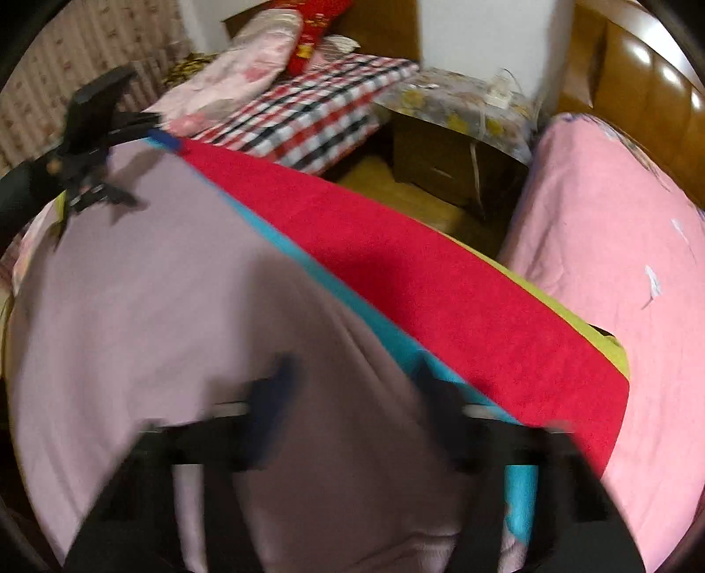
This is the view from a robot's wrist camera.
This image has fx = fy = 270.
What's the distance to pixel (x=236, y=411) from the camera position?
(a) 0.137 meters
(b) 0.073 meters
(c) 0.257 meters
b
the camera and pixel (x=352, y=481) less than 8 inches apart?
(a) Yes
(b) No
a
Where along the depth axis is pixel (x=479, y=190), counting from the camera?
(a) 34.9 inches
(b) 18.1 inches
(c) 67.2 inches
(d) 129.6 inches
a
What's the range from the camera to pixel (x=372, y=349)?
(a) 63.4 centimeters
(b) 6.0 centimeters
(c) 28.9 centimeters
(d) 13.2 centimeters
d
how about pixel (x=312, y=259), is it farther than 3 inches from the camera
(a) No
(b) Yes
b
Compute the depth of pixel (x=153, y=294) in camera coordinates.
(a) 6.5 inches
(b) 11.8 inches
a
